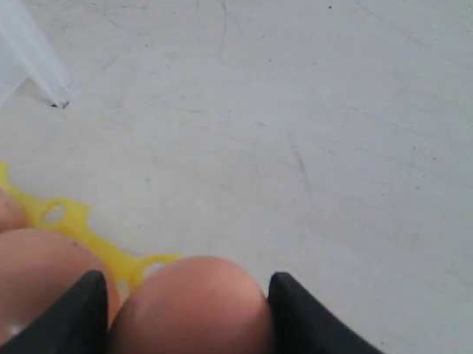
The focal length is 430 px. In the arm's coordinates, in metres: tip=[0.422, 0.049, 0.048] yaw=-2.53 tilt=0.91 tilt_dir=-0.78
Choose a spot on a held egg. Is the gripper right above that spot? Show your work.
Held egg: pixel (189, 336)
Where the gripper would land: (189, 302)
Error right in the picture ≈ 0.005 m
Error up in the picture ≈ -0.015 m
Picture right, in the arm's axes = (cos(yaw), sin(yaw)) = (cos(-2.53), sin(-2.53)) = (-0.819, -0.574)
Picture up, in the arm's axes = (-sin(yaw), cos(yaw)) = (0.574, -0.819)
Move = error right × picture right + error up × picture up = 0.005 × (-0.819, -0.574) + (-0.015) × (0.574, -0.819) = (-0.013, 0.009) m
Goal = tip + move = (0.422, 0.049) + (-0.013, 0.009) = (0.409, 0.058) m
Distance to move = √((-0.013)² + 0.009²) = 0.016 m
Lined up (within 0.02 m)? 0.016 < 0.02, so yes
